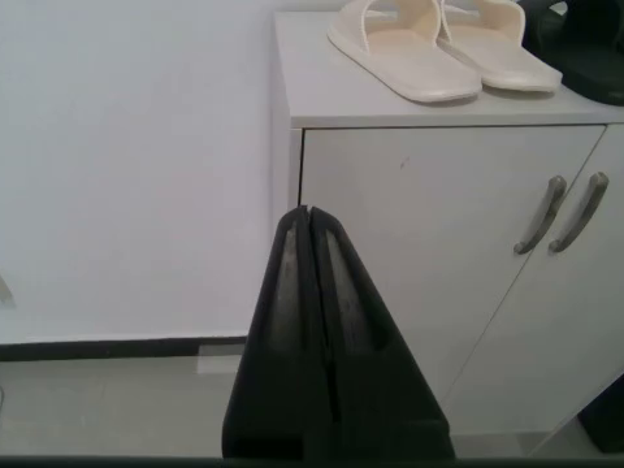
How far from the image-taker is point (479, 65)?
1.111ft

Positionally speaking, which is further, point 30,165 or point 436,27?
point 30,165

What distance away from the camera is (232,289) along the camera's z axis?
776 mm

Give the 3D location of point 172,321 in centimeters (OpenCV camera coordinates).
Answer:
(-27.8, 17.4, 81.9)

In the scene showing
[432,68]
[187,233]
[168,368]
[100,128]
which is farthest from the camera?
[168,368]

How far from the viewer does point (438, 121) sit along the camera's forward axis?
31.0cm

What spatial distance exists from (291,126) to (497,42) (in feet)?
0.707

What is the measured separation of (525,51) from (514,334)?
1.031ft

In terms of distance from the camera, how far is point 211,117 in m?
0.555

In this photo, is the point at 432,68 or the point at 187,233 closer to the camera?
the point at 432,68

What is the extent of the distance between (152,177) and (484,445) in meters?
0.741

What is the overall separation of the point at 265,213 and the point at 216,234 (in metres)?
0.091

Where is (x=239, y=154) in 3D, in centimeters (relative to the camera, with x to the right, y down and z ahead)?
(-10.3, -11.2, 59.5)

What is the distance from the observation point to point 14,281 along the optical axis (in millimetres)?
694

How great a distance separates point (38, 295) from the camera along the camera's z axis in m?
0.725

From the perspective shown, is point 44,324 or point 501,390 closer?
point 501,390

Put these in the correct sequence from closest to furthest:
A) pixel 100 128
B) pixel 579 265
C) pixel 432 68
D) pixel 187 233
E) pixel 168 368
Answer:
pixel 432 68 < pixel 579 265 < pixel 100 128 < pixel 187 233 < pixel 168 368

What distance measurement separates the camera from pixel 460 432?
0.713 metres

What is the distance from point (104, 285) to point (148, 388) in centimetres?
24.5

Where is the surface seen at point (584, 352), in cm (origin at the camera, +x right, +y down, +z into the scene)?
(34.4, 15.2, 56.9)

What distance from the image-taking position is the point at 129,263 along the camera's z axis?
2.303ft

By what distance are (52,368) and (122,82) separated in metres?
0.641

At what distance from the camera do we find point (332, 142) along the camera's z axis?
0.305 meters
